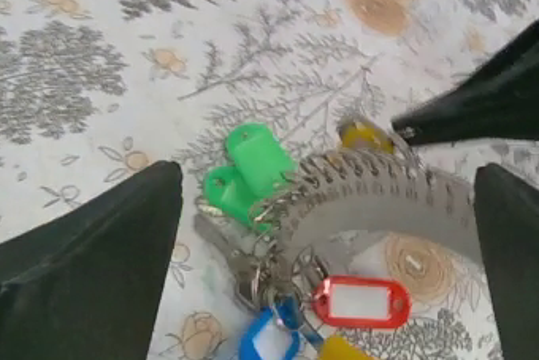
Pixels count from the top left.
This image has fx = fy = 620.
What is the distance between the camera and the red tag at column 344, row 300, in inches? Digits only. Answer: 10.8
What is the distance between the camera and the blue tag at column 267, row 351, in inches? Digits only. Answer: 9.2
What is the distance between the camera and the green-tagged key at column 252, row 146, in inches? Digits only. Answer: 10.5
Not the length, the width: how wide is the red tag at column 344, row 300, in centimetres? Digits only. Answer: 2.1
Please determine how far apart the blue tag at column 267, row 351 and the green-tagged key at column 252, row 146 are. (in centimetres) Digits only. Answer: 8.2
